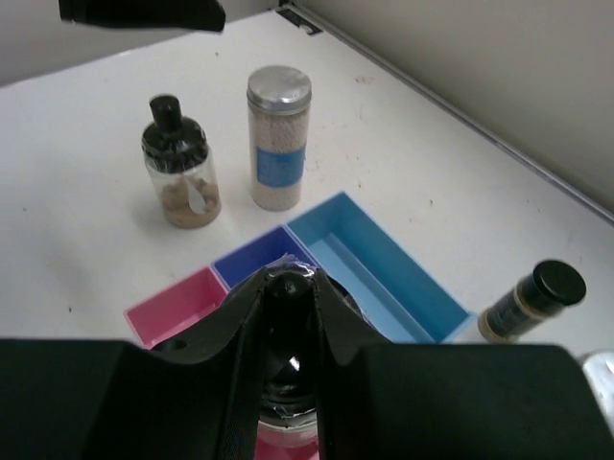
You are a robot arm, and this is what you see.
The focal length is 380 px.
Measured in 3D, the distance from the stepped rack at pixel (384, 273) to pixel (42, 76) is 57 cm.
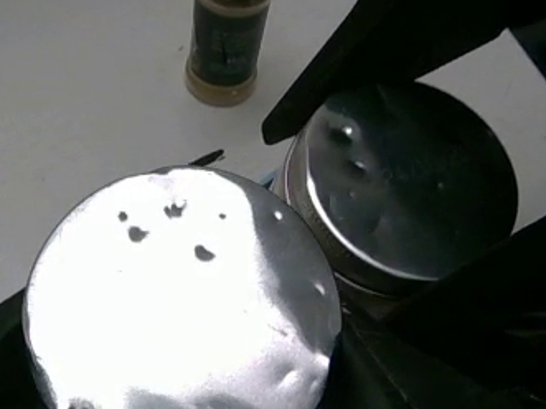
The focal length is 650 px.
Measured in 3D, the distance from pixel (7, 53) to pixel (60, 32) is 3 cm.
